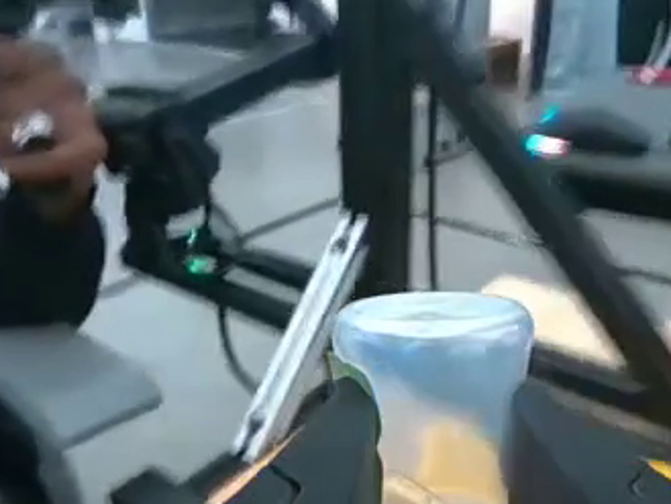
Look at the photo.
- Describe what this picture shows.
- A blurry close-up shows a translucent container between two dark gripper fingers, with a silver metal bar, black frame beams, small green lights and part of a person's hand behind it.
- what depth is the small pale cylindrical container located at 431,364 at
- 4.2 inches.
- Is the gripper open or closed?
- Partly open, around a container
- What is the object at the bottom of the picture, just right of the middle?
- It is a pale, translucent, rounded plastic container.
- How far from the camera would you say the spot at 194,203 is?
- 22.8 inches.
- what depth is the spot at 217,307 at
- 21.2 inches.
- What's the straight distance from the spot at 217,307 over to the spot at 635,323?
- 13.0 inches.
